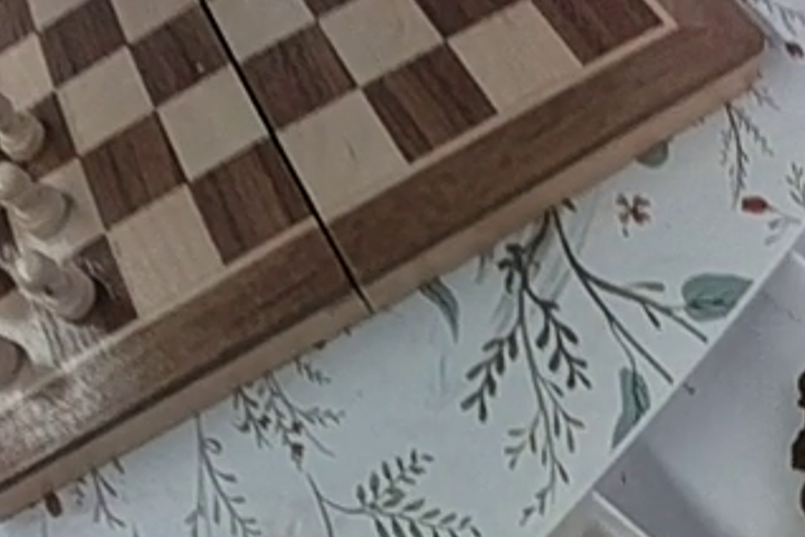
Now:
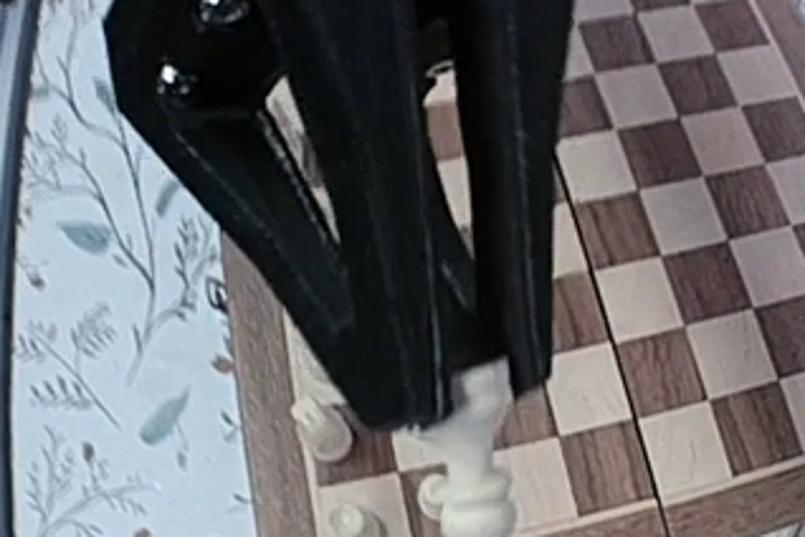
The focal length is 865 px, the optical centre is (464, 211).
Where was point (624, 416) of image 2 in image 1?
[258, 135]
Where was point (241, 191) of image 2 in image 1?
moved
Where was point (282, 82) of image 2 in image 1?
out of view
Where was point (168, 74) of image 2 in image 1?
moved
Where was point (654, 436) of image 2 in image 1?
[299, 147]
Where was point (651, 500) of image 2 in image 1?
[309, 219]
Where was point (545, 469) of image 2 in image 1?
[179, 226]
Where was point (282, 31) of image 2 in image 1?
moved
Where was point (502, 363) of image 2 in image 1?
moved
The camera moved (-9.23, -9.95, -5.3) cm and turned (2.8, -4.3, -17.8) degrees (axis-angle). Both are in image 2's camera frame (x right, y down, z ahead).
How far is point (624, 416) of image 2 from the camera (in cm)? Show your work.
Match in image 1: (258, 135)
Lens distortion: small
Without the rotation = (258, 135) rotated by (-2.8, 4.3, 17.8) degrees = (351, 129)
Parallax in y = 129 - 416 = -287 px
Pixels from centre = 129 - 211 = -82 px
Depth = (focal length * move down - pixels from centre * move ahead) / parallax = (865 * (-9.95) - (-82) * (-5.3)) / (-287) = (-8606.75 - 434.6) / (-287) = -9041.35 / (-287) = 31.5 cm
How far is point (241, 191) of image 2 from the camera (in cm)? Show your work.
Match in image 1: it moved, so can't triangulate
Depth by eye ~ 12.8 cm
